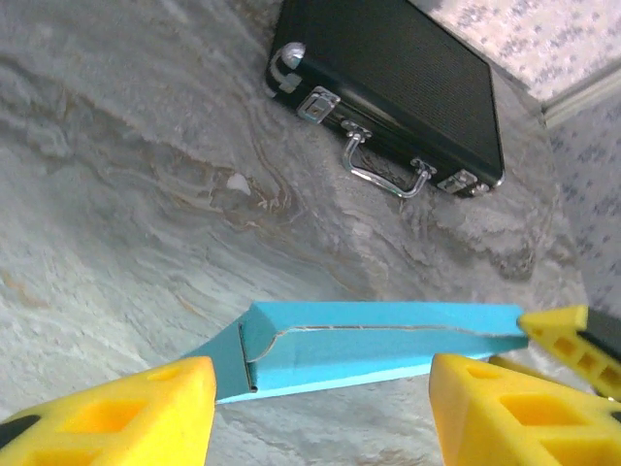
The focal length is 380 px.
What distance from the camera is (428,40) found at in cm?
45.6

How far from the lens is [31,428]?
6.1cm

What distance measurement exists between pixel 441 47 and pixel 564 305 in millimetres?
404

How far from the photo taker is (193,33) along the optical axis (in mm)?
354

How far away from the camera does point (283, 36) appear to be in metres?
0.35

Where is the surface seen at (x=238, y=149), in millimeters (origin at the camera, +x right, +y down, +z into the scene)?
(-69, -75, 339)

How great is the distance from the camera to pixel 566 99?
2.573 ft

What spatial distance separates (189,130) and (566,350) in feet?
1.02

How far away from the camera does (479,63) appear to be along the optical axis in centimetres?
51.1

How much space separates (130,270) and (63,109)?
0.13 m

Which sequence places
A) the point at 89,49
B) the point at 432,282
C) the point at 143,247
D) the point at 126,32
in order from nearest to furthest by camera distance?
1. the point at 143,247
2. the point at 89,49
3. the point at 126,32
4. the point at 432,282

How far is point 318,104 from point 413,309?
0.23 meters

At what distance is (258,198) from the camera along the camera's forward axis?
0.33 meters

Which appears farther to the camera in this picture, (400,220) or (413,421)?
(400,220)

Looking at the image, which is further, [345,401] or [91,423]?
[345,401]

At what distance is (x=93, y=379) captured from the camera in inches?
8.97

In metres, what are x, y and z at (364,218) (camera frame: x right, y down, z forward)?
(0.051, -0.015, 0.393)

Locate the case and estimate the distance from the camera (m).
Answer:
(388, 87), 0.378 m

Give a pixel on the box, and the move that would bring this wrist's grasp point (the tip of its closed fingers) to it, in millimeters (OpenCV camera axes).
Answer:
(377, 345), offset (28, 17, 85)
